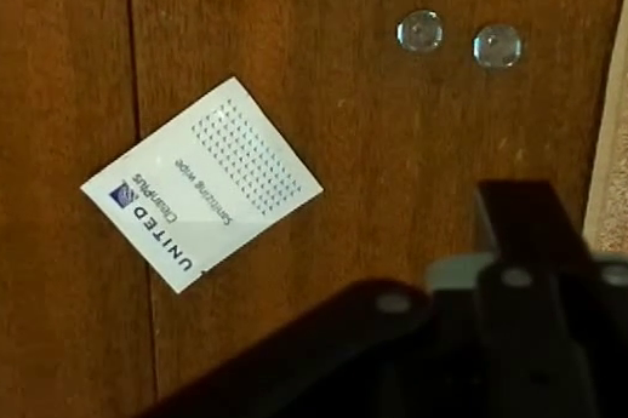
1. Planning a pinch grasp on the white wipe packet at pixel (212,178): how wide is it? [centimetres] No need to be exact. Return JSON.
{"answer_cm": 8}
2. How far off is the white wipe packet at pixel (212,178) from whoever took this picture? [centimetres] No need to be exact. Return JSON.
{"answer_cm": 37}
